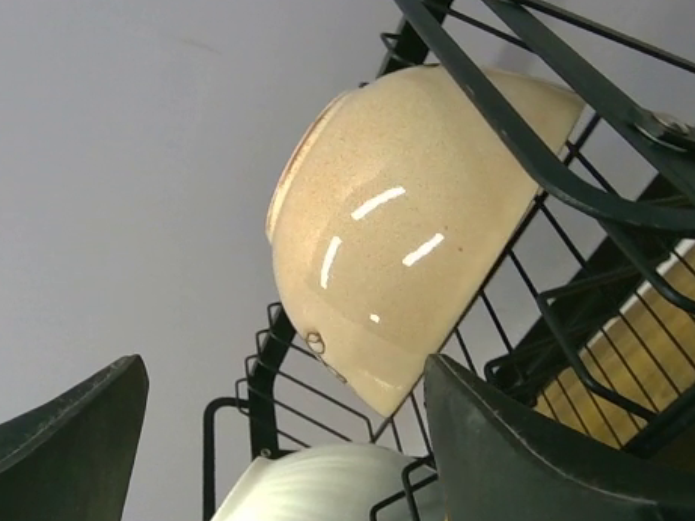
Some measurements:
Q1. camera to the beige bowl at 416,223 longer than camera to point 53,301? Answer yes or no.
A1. no

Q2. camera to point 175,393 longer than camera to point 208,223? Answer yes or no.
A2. yes

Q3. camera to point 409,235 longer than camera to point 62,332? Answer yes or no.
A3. no

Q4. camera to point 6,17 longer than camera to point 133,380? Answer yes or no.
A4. yes

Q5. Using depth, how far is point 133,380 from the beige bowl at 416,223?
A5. 0.078 metres

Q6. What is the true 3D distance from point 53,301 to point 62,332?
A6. 0.031 metres

